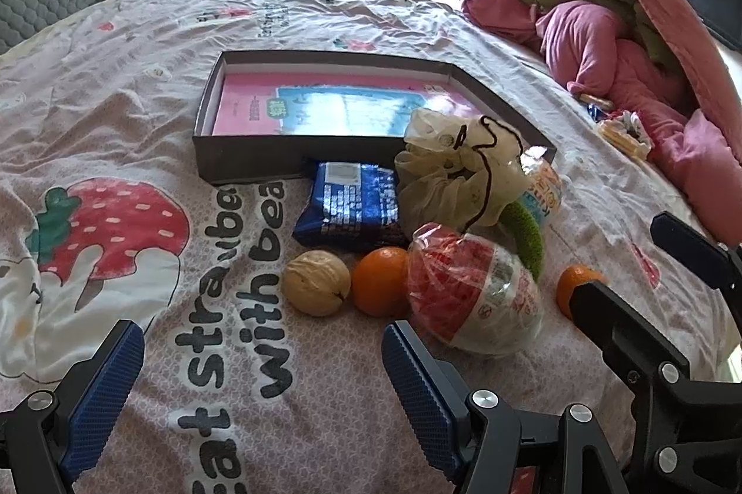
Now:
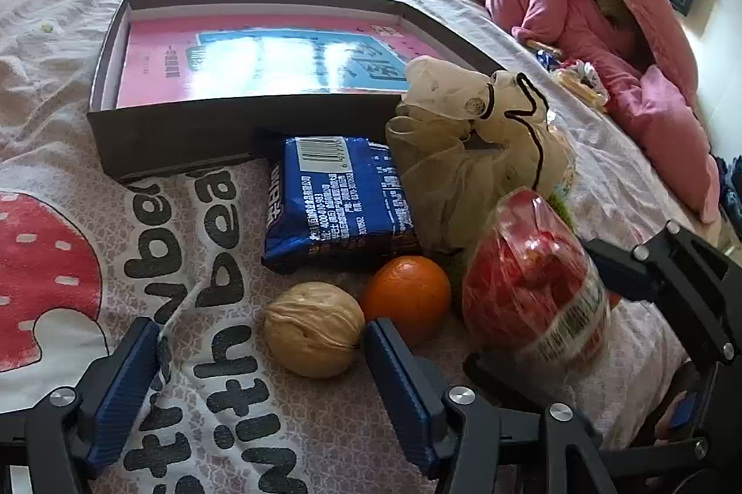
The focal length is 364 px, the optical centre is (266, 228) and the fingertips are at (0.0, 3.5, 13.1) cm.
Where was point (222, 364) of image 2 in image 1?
[255, 295]
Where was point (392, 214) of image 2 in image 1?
[383, 212]
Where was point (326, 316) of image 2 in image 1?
[316, 270]
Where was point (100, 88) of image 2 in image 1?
[201, 123]
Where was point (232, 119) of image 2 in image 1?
[289, 149]
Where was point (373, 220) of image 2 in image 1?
[368, 214]
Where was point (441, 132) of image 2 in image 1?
[429, 161]
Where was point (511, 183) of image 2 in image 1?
[476, 199]
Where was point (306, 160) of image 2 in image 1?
[330, 176]
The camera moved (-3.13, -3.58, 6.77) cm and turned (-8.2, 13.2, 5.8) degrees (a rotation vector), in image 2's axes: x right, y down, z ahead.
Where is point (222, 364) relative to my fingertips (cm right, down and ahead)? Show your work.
Same point in image 1: (255, 295)
Lens distortion: small
Without the rotation = (255, 295) rotated by (8.2, -13.2, -5.8) degrees = (174, 248)
Shift in y = 248 − 364 = -116 px
Pixels from centre = 248 − 228 = 20 px
Depth = (focal length × move down − pixels from centre × move ahead) ÷ shift = (364 × (-3.58) − 20 × 6.77) ÷ (-116) = (-1303.12 − 135.4) ÷ (-116) = -1438.52 ÷ (-116) = 12.4 cm
Right of the camera ≈ -1.6 cm
Down from the camera ≈ 4.9 cm
Offset = (right, down, depth) − fingertips = (-1.6, 4.9, 12.4) − (0.0, 3.5, 13.1) = (-1.6, 1.4, -0.7) cm
Between the fingers? maybe
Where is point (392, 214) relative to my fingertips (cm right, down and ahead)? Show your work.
Same point in image 1: (383, 212)
Lens distortion: small
Without the rotation = (383, 212) rotated by (8.2, -13.2, -5.8) degrees = (292, 154)
Shift in x = 292 − 392 = -100 px
Pixels from centre = 292 − 266 = 26 px
Depth = (focal length × move right − pixels from centre × move ahead) ÷ shift = (364 × (-3.13) − 26 × 6.77) ÷ (-100) = (-1139.32 − 176.02) ÷ (-100) = -1315.34 ÷ (-100) = 13.2 cm
Right of the camera ≈ 4.8 cm
Down from the camera ≈ -0.5 cm
Offset = (right, down, depth) − fingertips = (4.8, -0.5, 13.2) − (0.0, 3.5, 13.1) = (4.8, -4.0, 0.1) cm
Between the fingers? no
